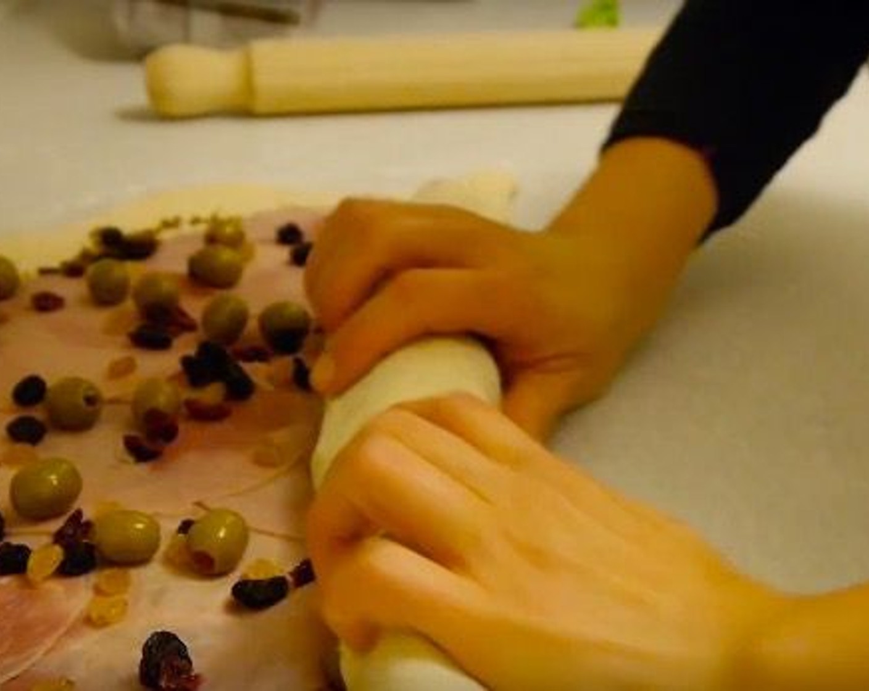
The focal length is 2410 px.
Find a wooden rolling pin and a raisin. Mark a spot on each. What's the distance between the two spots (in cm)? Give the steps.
Wooden rolling pin: pixel (399, 70), depth ~ 117.3 cm
Raisin: pixel (261, 592), depth ~ 78.3 cm
Offset in the image plane ~ 21.8 cm
Depth offset = 117.3 - 78.3 = 39.0 cm
Total distance = sqrt(offset in the image plane**2 + depth offset**2) = sqrt(21.8**2 + 39.0**2) = 44.7 cm
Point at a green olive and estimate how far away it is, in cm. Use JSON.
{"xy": [45, 488], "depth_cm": 81.7}
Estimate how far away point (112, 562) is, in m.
0.801
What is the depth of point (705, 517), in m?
0.839
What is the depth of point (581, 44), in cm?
119.7
